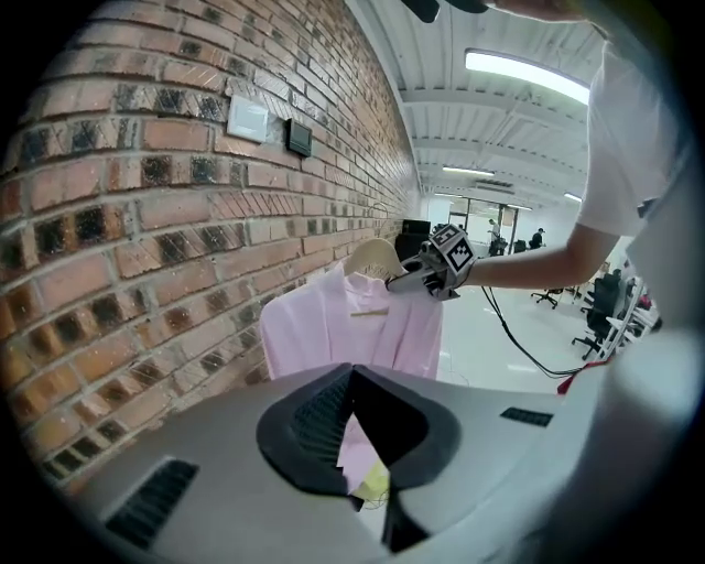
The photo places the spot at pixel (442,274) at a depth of 12.4 inches.
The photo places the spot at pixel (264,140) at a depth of 10.9 inches.
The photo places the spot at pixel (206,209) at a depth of 8.6 inches.
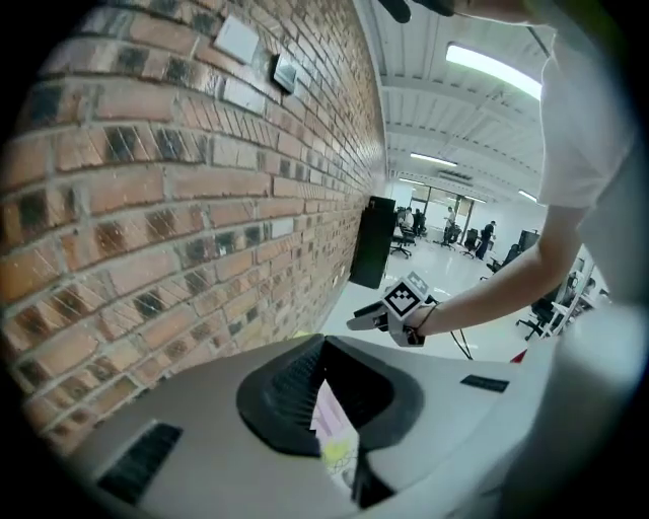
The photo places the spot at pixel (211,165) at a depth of 8.2 inches.
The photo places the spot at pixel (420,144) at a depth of 120.7 inches.
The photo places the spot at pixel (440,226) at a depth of 206.2 inches.
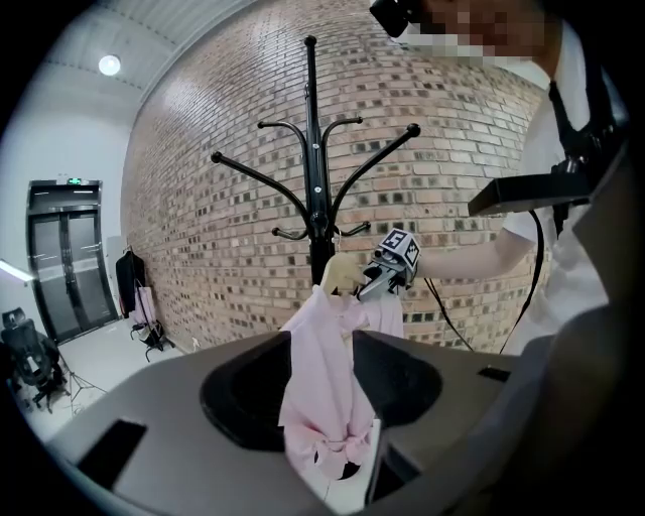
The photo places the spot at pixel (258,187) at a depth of 28.8 inches.
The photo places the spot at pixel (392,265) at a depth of 12.1 inches.
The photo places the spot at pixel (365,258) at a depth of 26.0 inches.
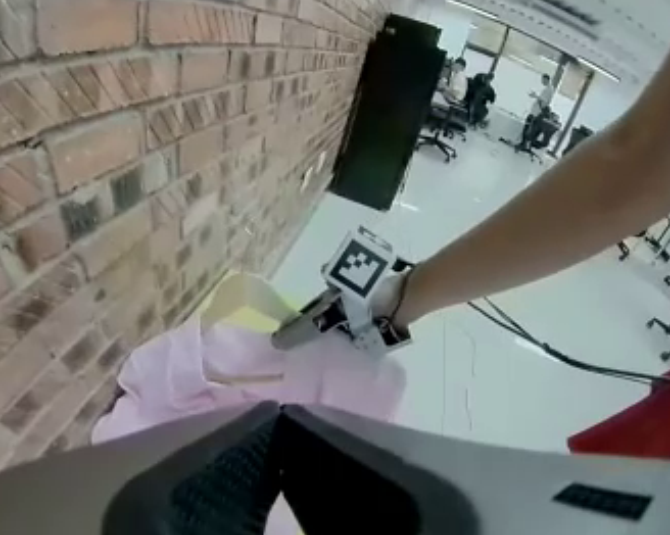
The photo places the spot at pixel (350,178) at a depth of 89.3 inches.
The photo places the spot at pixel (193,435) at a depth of 3.1 inches.
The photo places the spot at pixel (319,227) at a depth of 79.5 inches.
